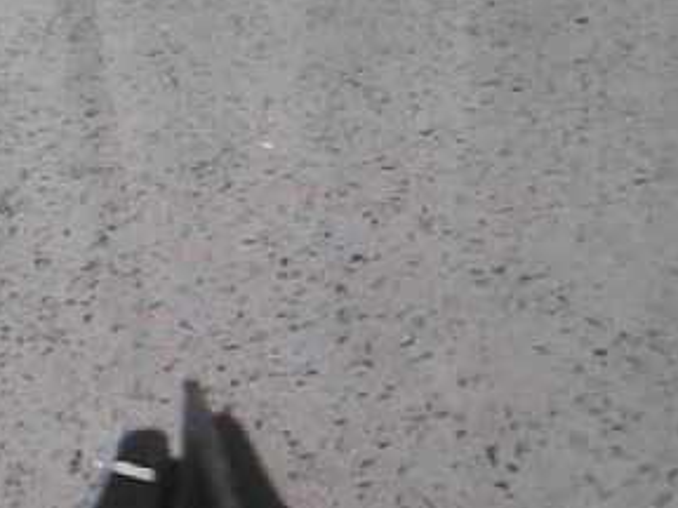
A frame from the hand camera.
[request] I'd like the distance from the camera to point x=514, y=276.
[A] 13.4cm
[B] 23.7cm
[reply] B
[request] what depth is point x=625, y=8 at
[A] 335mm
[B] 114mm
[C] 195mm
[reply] A
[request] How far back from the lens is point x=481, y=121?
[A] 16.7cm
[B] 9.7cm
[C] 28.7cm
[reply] C
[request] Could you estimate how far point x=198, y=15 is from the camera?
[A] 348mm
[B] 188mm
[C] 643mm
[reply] A
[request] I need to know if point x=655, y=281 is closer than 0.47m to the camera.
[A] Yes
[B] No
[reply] A
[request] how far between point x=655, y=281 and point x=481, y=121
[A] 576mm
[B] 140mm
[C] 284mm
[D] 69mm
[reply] D
